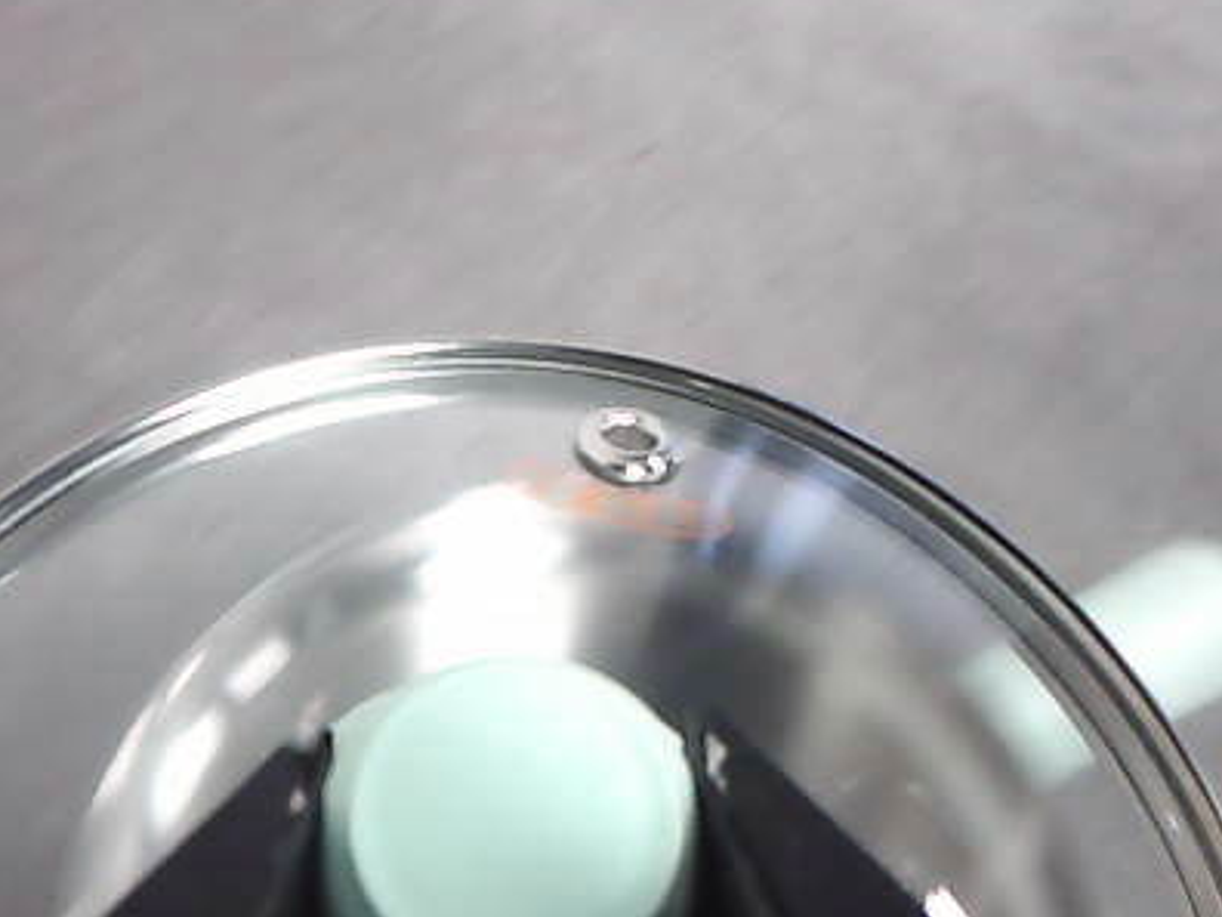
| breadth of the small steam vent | 0.5 inches |
